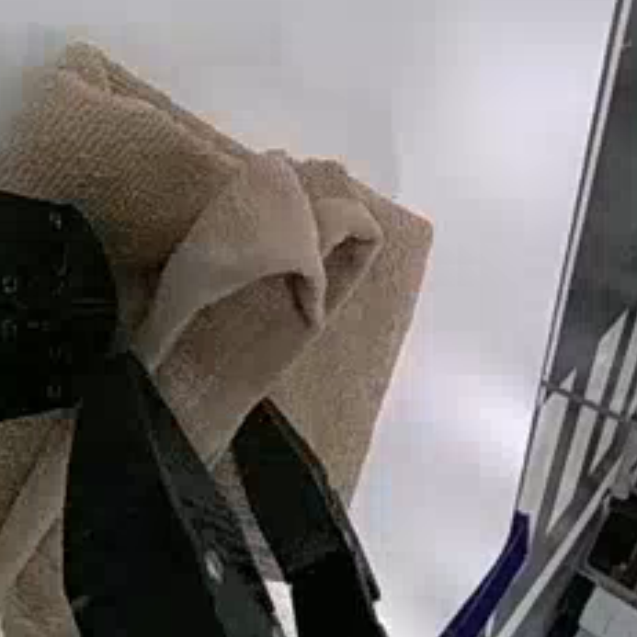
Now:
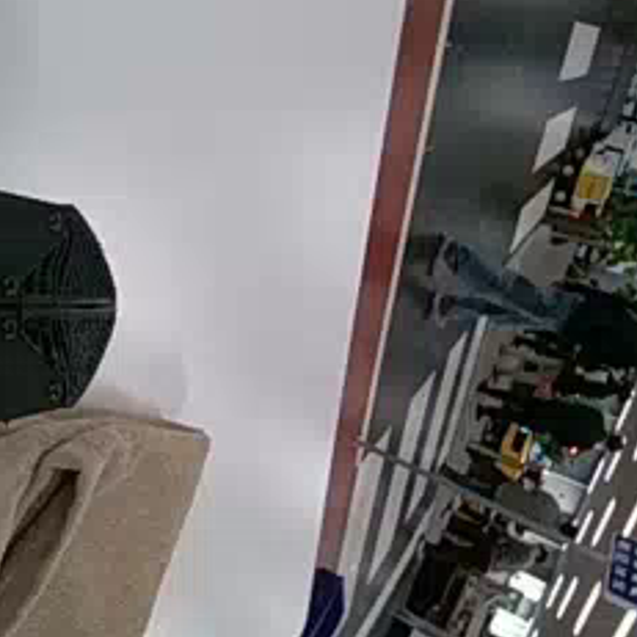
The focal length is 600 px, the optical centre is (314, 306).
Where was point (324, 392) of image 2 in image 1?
[545, 252]
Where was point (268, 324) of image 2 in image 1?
[491, 128]
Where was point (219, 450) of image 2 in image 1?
[430, 290]
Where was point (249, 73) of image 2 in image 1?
out of view
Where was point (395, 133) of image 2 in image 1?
hidden
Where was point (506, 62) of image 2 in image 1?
out of view
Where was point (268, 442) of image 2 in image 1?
[483, 298]
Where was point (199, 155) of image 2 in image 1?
out of view
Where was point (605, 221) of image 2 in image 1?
out of view
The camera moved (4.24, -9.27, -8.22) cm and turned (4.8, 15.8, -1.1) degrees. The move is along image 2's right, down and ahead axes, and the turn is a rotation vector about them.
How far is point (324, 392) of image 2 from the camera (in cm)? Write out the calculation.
Match in image 1: (545, 252)
Lens distortion: small
Without the rotation = (545, 252) rotated by (-4.8, -15.8, 1.1) degrees = (369, 307)
Shift in y = 307 - 392 = -85 px
Pixels from centre = 307 - 306 = 1 px
Depth = (focal length * move down - pixels from centre * move ahead) / shift = (600 * (-9.27) - 1 * (-8.22)) / (-85) = (-5562 - (-8.22)) / (-85) = -5553.78 / (-85) = 65.3 cm
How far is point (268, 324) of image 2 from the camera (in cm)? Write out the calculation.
Match in image 1: (491, 128)
Lens distortion: small
Without the rotation = (491, 128) rotated by (-4.8, -15.8, 1.1) degrees = (321, 189)
Shift in y = 189 - 324 = -135 px
Pixels from centre = 189 - 306 = -117 px
Depth = (focal length * move down - pixels from centre * move ahead) / shift = (600 * (-9.27) - (-117) * (-8.22)) / (-135) = (-5562 - 961.74) / (-135) = -6523.74 / (-135) = 48.3 cm
